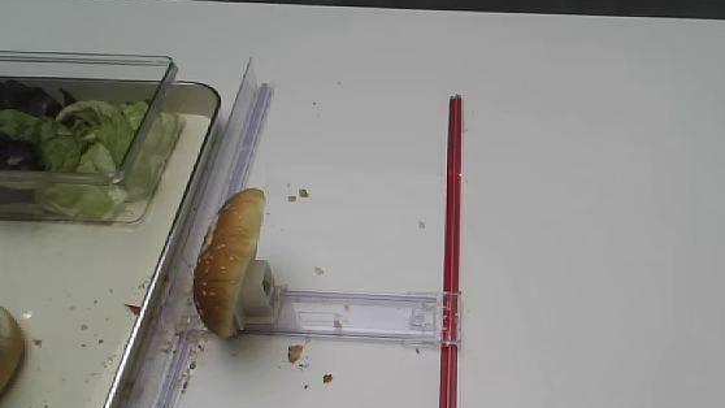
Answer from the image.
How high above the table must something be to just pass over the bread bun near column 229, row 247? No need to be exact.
0.09 m
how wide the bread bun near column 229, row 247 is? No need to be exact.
0.03 m
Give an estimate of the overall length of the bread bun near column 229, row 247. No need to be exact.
0.08 m
